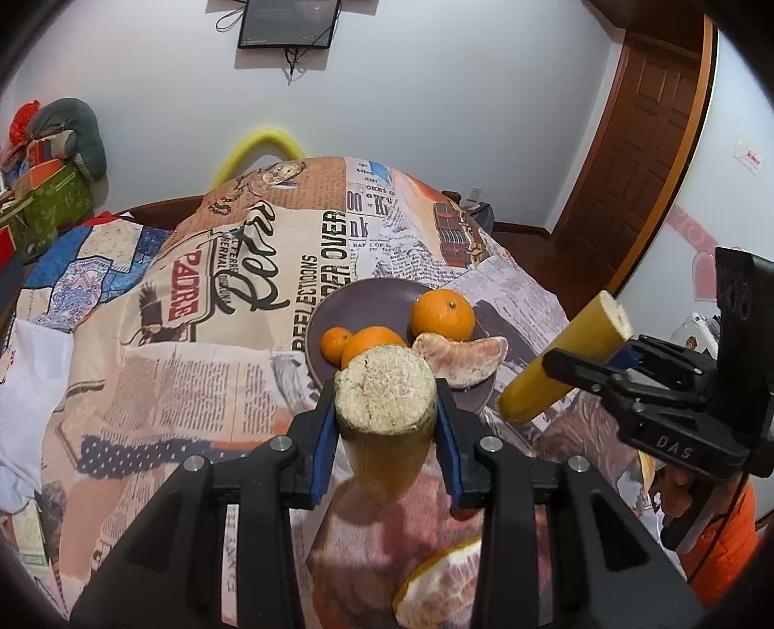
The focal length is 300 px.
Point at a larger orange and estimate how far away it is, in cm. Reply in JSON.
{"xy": [441, 311], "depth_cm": 28.3}
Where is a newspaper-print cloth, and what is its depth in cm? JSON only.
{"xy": [192, 363], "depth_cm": 22.3}
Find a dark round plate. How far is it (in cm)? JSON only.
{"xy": [361, 304], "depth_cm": 32.6}
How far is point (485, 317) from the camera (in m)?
0.365
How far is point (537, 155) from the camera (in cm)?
164.1
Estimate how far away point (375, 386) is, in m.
0.096
